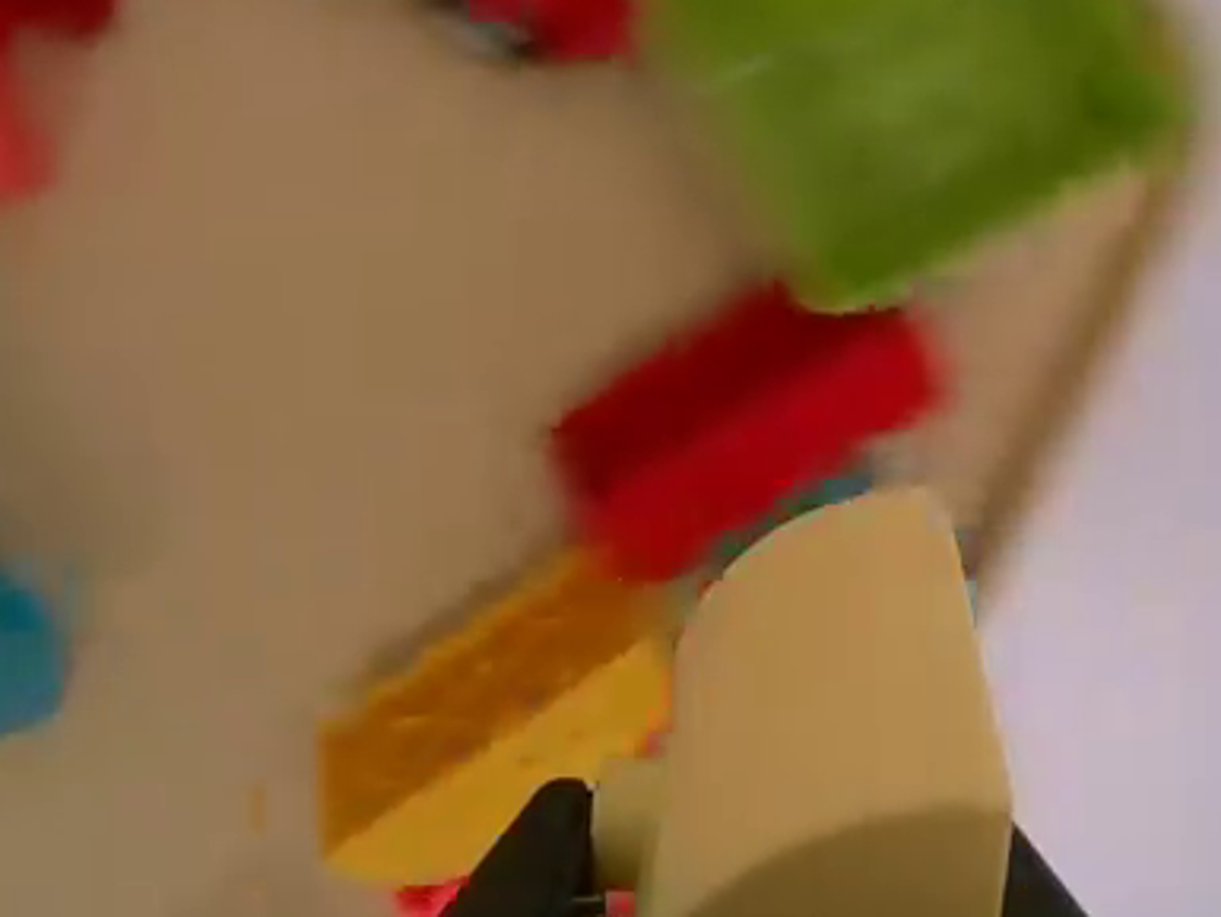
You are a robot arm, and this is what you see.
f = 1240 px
Prompt: Which lies at the greater depth: the yellow block at 835,858 or the green block at 914,46? Use a full sentence.
Response: Of the yellow block at 835,858 and the green block at 914,46, the camera is farther from the green block.

Prompt: how big is the red block at 740,426 lengthwise
I need it in mm. No need to be exact. Use a full sentence.
Response: The physical length of the red block at 740,426 comes to roughly 62 millimetres.

